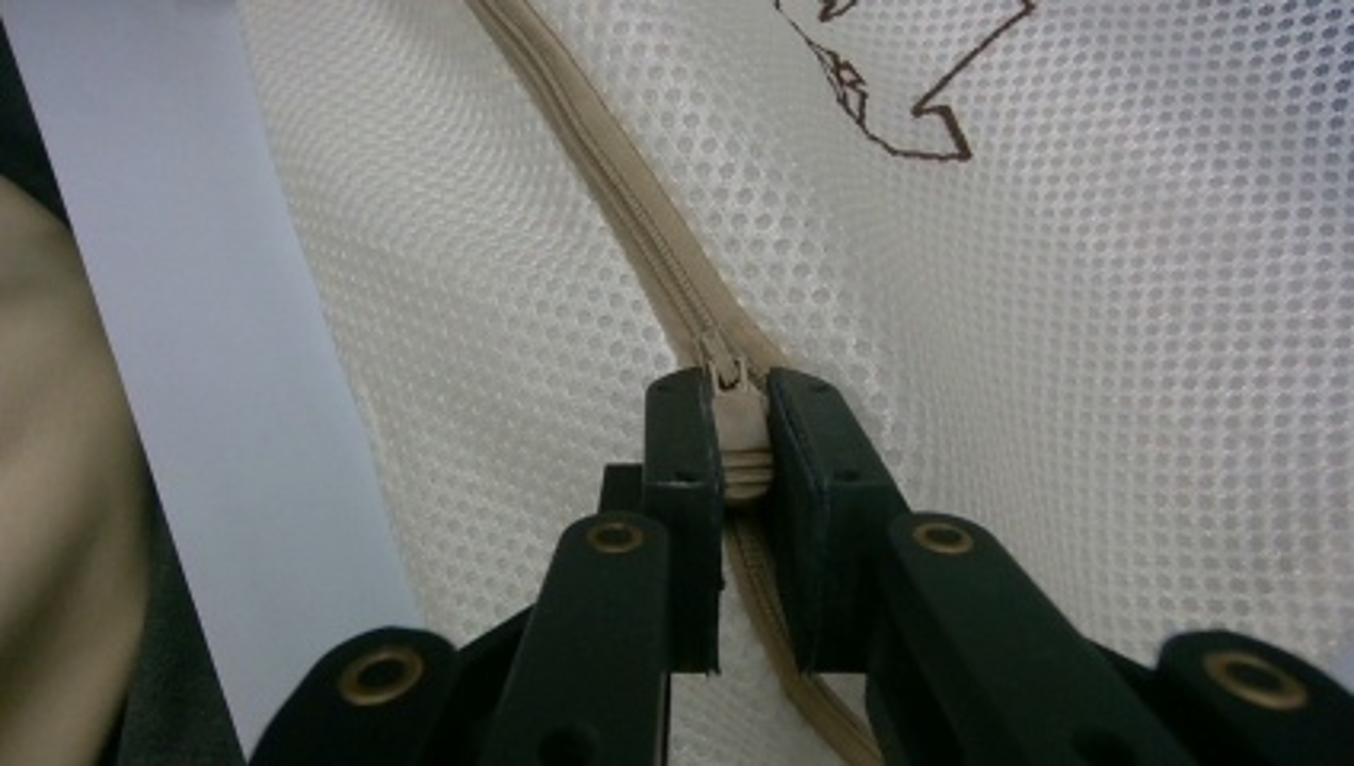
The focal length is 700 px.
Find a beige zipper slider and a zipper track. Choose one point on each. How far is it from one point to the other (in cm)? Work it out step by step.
Beige zipper slider: pixel (739, 400), depth ≈ 9.5 cm
Zipper track: pixel (697, 311), depth ≈ 10.1 cm
Offset across the image ≈ 1.4 cm
Depth offset = 10.1 − 9.5 = 0.6 cm
Distance = √(offset across the image² + depth offset²) = √(1.4² + 0.6²) = 1.5 cm
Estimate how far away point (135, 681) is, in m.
0.202
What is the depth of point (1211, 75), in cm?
15.2
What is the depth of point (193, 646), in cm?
20.7
